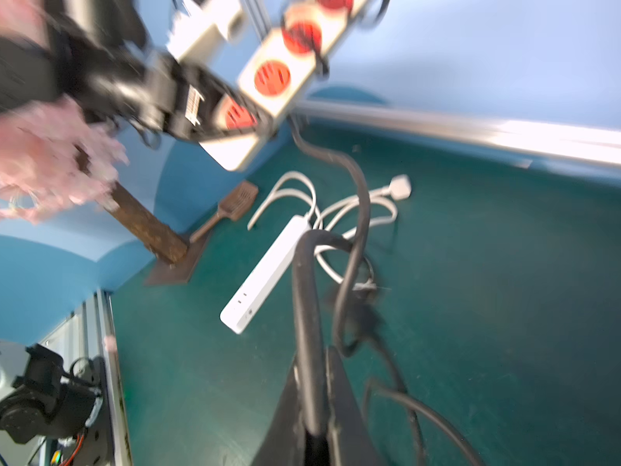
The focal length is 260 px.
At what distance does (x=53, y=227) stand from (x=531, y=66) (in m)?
0.95

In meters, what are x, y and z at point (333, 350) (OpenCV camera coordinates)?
(0.008, 0.036, 0.088)

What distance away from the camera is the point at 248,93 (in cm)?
24.6

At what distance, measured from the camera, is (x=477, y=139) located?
16.73 inches

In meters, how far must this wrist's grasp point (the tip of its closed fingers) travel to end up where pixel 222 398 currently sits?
0.37

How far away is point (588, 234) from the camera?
347mm

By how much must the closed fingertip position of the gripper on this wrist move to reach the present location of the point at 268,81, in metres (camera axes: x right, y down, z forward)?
(-0.041, -0.181, 0.145)

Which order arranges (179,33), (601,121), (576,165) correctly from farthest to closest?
(576,165) → (601,121) → (179,33)

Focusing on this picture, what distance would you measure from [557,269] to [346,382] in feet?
1.32

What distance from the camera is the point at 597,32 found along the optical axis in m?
0.30

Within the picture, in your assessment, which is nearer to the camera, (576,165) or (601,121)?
(601,121)

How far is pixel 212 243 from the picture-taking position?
2.115 ft

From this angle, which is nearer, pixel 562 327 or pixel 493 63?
pixel 562 327

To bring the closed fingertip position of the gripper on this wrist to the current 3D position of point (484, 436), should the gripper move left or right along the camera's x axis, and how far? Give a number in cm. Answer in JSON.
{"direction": "right", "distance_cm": 17.5}

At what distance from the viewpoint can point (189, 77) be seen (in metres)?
0.23

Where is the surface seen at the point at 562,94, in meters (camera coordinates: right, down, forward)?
(0.356, -0.182, 0.358)

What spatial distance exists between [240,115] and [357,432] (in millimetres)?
248

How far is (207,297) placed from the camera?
0.54 metres

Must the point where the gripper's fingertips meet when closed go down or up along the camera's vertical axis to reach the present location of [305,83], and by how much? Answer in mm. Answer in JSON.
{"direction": "up", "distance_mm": 179}

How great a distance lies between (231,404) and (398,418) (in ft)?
0.76

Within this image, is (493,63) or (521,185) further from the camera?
(521,185)

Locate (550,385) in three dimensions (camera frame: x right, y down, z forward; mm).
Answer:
(248, 146, 277)

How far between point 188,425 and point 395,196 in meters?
0.48

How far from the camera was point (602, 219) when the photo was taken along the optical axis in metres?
0.35

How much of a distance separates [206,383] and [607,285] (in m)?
0.55

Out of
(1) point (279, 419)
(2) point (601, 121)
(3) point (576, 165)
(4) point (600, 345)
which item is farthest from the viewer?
(3) point (576, 165)

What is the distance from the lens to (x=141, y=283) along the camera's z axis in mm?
646
